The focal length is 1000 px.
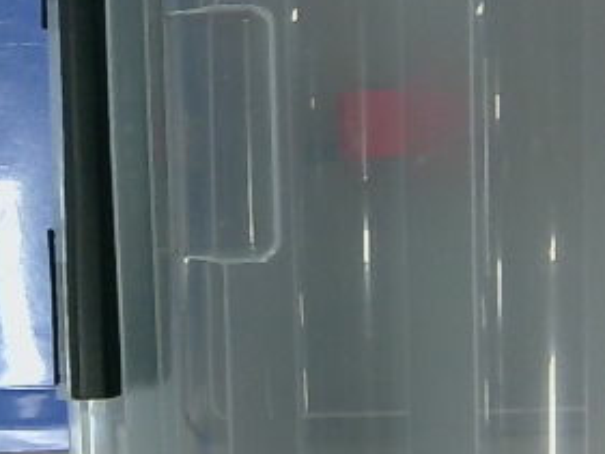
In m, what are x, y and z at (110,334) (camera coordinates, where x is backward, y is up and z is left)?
(-0.333, -0.036, 0.064)

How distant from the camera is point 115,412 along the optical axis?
34.2cm

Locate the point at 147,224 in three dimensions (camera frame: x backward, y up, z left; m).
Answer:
(-0.334, 0.001, 0.052)

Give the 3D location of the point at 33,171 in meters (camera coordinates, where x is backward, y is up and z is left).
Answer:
(-0.493, 0.028, 0.134)

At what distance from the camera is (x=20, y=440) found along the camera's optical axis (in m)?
0.49

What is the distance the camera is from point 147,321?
1.112ft

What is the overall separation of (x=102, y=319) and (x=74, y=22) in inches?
3.86

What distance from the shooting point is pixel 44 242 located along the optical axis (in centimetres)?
49.8

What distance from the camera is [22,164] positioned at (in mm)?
492

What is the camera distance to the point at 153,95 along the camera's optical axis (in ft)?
1.08

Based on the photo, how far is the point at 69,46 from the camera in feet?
1.04

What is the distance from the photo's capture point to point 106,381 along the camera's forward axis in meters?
0.33

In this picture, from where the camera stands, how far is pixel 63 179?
0.33 m
